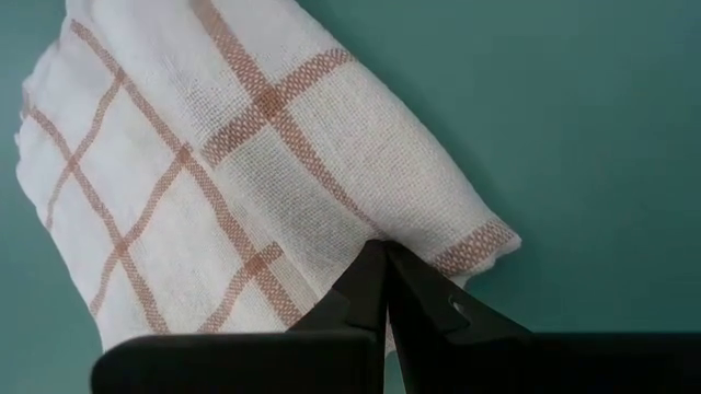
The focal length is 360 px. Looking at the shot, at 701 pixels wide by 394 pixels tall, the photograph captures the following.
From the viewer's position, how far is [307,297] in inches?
4.60

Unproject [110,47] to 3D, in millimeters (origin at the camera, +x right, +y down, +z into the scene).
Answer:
(-99, -62, 143)

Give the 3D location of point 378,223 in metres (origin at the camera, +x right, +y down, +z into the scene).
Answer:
(0.007, 0.007, 0.106)

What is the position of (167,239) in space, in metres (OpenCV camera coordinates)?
(-0.074, 0.016, 0.139)

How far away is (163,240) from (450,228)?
0.363ft

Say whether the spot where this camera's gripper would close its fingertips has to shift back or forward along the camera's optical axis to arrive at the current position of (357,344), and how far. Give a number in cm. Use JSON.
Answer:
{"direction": "back", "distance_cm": 7.4}

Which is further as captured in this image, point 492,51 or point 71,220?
point 71,220

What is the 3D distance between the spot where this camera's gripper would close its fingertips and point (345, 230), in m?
0.016

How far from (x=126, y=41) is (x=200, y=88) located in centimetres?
4.3

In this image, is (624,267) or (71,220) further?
(71,220)

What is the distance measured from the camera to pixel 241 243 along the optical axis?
12.4 cm

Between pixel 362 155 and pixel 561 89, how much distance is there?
0.055m

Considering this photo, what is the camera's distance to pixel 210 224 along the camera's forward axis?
0.129 meters

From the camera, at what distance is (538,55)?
0.303 ft

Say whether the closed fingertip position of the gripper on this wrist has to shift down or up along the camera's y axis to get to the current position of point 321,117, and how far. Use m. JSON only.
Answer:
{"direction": "up", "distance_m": 0.044}

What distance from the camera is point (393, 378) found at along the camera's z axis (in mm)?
115

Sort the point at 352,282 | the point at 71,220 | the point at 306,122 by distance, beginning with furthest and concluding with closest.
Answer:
the point at 71,220 → the point at 306,122 → the point at 352,282

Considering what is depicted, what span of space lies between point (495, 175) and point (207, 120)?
0.094 m

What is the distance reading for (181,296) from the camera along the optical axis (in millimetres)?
138

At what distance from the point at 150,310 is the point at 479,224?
0.437ft

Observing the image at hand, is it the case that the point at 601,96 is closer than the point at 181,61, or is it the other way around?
the point at 601,96

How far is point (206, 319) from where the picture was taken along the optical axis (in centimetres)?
13.3

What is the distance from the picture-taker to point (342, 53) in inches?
4.13

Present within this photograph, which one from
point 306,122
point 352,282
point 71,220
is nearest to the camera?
point 352,282

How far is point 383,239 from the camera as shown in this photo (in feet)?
0.353

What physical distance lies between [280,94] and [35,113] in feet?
0.473

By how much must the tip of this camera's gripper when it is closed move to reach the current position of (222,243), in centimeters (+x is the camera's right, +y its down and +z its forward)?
(-5.7, -0.3, 1.7)
